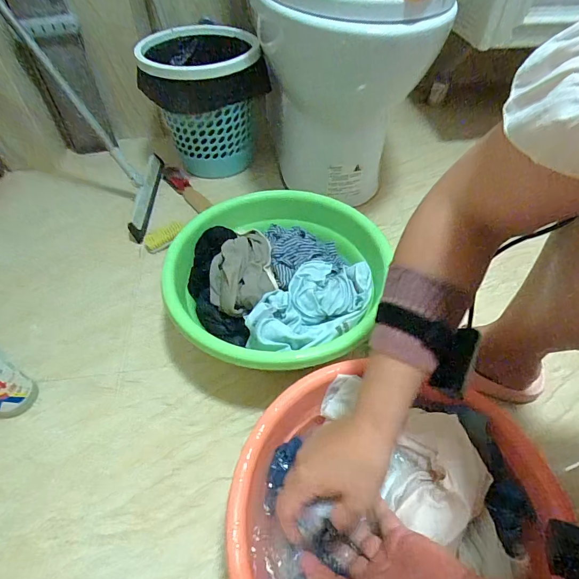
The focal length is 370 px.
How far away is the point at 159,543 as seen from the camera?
18.23 inches

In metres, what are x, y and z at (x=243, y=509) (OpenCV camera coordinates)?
(-0.049, 0.234, 0.394)

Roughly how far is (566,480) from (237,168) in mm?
875

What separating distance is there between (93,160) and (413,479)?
104.1 centimetres

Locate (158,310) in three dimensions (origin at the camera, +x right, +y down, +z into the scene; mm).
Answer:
(-244, 39, 688)

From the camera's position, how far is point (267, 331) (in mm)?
535

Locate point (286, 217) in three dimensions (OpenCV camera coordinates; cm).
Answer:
(-0.6, -13.9, 71.4)

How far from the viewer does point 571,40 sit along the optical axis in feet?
0.727

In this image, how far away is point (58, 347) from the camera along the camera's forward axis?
2.059ft

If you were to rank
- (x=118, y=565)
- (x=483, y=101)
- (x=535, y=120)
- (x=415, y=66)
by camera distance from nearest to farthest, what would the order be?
(x=535, y=120) < (x=118, y=565) < (x=415, y=66) < (x=483, y=101)

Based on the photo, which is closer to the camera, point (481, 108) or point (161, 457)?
point (161, 457)

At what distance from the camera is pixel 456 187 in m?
0.314

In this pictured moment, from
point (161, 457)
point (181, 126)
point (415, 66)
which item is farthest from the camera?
point (181, 126)

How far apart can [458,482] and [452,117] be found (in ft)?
3.308

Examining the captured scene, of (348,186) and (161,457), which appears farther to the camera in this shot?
(348,186)

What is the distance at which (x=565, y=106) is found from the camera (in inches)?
7.85

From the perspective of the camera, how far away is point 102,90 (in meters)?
0.961

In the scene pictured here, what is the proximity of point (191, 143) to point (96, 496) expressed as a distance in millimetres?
720

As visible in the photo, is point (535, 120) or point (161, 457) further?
point (161, 457)

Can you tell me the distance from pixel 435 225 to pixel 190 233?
427 millimetres

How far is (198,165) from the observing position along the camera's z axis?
0.914m

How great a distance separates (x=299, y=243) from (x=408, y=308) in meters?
0.344

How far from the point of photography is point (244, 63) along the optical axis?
728 mm
